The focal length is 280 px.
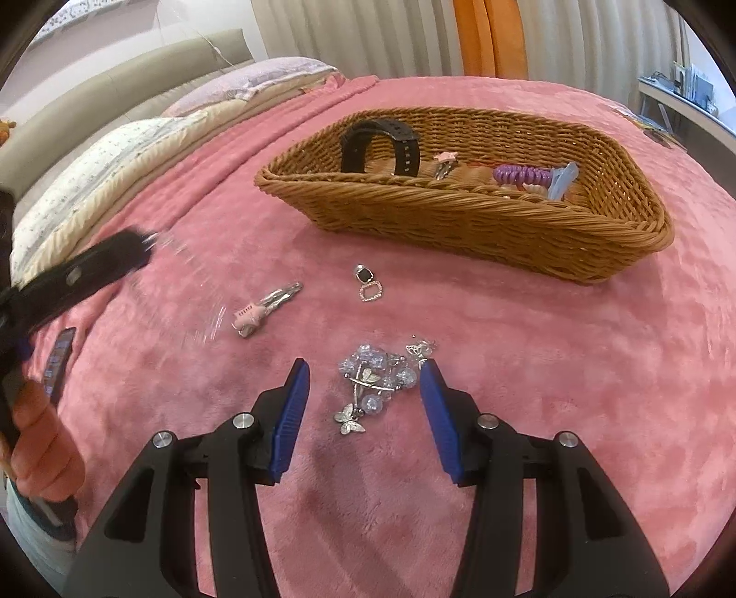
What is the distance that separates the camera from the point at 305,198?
0.180 meters

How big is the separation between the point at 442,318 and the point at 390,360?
3.6 centimetres

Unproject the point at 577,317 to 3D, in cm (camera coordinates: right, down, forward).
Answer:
(11.7, 1.0, 12.6)

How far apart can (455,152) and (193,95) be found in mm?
995

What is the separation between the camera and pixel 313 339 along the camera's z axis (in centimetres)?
15.7

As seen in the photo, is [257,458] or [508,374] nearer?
[257,458]

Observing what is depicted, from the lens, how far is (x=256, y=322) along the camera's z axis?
0.565ft

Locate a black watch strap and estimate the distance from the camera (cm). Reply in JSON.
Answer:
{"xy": [381, 147], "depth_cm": 28.8}

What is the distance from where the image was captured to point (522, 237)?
130 mm

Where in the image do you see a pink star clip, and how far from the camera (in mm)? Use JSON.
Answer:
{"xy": [444, 158], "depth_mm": 228}

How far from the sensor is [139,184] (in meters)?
0.423

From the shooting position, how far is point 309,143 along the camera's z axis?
0.229m

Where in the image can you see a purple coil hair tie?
[520, 175]

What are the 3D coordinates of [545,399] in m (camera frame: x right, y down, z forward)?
(0.082, 0.046, 0.105)

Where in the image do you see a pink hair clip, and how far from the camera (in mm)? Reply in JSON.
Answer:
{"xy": [261, 310], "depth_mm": 176}

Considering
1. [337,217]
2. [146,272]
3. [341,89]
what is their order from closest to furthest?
[337,217]
[146,272]
[341,89]

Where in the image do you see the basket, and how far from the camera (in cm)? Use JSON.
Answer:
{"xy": [460, 221], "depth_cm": 14.4}

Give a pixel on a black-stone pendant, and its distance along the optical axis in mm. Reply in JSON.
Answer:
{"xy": [366, 280], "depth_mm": 180}

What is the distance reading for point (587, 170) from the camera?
0.593 ft

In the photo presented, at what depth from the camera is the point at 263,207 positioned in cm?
28.6

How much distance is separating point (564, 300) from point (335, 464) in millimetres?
148

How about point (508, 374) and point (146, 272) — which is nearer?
point (508, 374)

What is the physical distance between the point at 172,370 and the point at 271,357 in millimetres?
85
